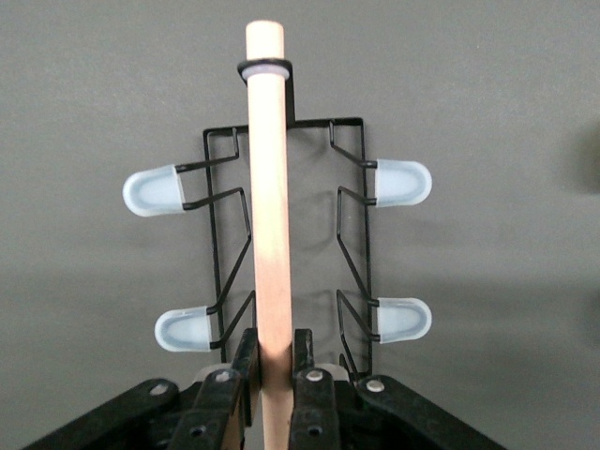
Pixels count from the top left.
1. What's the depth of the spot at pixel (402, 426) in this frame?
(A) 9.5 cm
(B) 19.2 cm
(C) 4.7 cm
A
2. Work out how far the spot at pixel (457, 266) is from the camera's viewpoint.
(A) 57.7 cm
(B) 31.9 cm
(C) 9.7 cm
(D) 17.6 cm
B
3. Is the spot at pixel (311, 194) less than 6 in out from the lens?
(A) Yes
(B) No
B
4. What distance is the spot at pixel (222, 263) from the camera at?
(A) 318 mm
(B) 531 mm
A
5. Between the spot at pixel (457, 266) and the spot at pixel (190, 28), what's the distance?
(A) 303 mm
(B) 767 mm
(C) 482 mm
A
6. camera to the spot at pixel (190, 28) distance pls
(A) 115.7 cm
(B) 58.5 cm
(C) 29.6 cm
C
